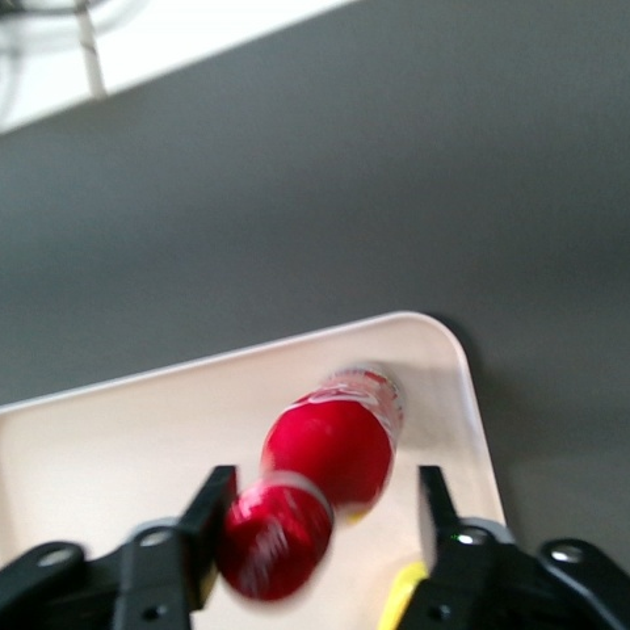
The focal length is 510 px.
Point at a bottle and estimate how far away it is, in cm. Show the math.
Location: (330, 446)
Edge pixels: (265, 442), (351, 517)
Size in the image = sqrt((351 - 265)^2 + (517 - 442)^2) = 114 px
Real size: about 4.0 cm
Depth = focal length * real size / size in the image = 510 * 4.0 / 114 = 17.9 cm
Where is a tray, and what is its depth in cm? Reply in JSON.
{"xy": [82, 465], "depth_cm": 36.9}
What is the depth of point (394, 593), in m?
0.281
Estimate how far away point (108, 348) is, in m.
0.361
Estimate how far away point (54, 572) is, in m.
0.095
